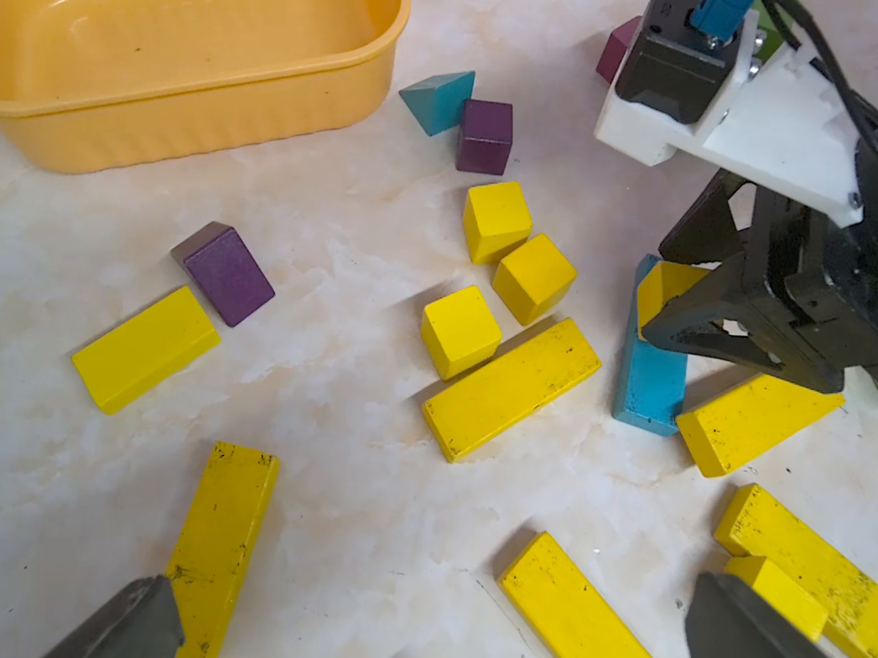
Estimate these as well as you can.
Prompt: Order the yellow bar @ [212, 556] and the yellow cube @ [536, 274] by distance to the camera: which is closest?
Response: The yellow bar

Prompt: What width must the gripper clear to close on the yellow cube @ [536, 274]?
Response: 3.8 cm

